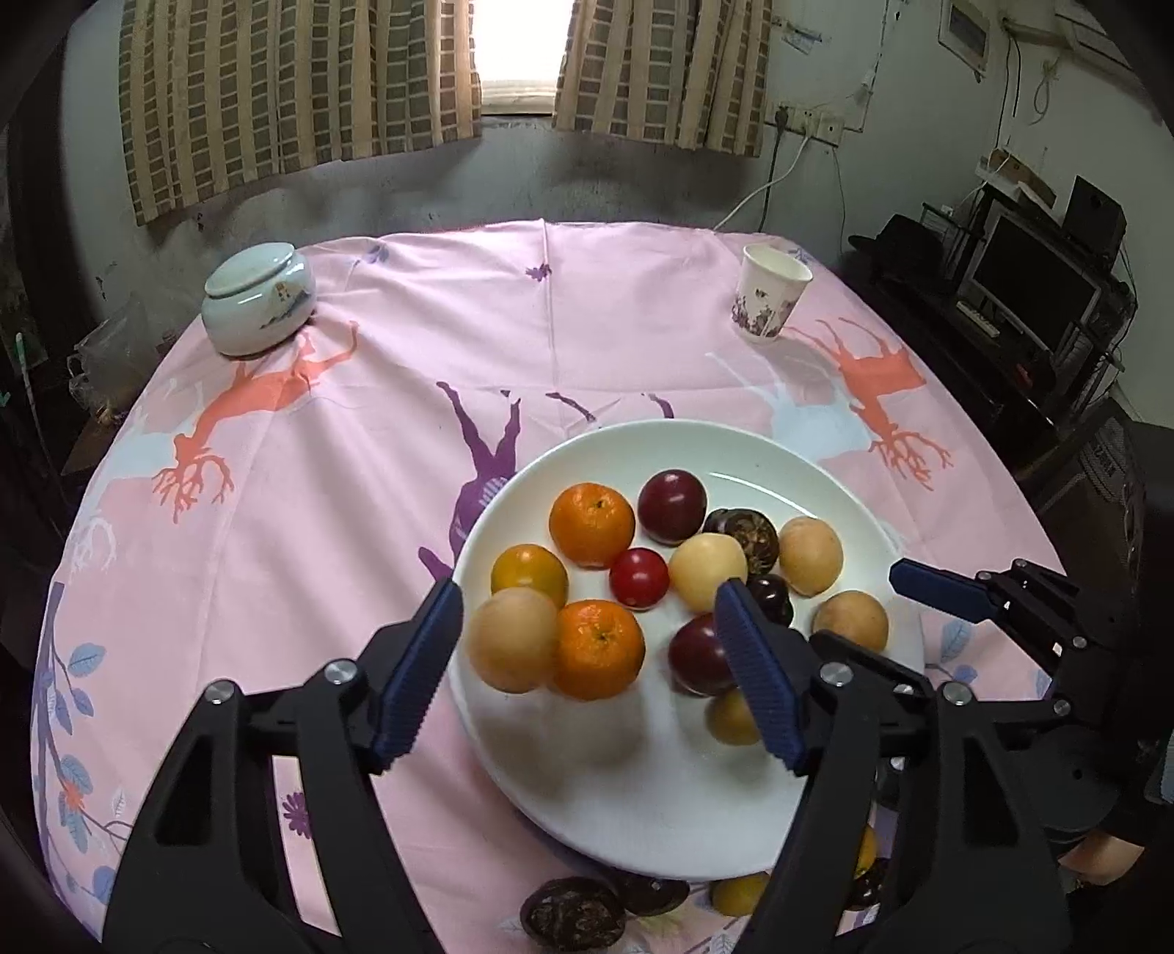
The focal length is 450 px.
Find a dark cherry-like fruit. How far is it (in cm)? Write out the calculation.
Pixel: (670, 508)
Opposite edges: (641, 526), (703, 486)
Size in the image = √((703 - 641)² + (526 - 486)²) = 74 px
True size ≈ 4.0 cm
Distance = focal length × true size / size in the image = 450 × 4.0 / 74 = 24.3 cm
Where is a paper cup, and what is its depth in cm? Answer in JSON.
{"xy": [772, 279], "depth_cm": 35.8}
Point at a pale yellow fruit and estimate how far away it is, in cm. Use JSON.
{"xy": [511, 634], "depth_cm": 15.8}
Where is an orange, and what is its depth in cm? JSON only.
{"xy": [601, 641], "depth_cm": 17.7}
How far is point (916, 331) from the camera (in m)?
0.853
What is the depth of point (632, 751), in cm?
17.7
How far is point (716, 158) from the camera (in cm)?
88.2
